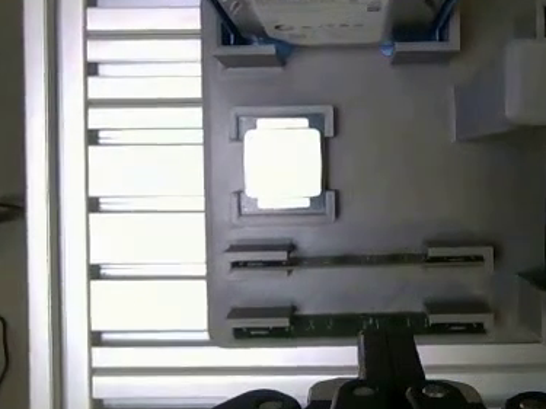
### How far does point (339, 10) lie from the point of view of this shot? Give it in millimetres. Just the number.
248

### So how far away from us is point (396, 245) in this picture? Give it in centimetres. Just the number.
32.2

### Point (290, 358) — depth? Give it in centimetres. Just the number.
34.4

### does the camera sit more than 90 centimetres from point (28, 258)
No.

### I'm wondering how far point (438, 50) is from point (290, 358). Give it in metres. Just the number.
0.195

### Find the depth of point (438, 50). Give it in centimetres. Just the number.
27.6

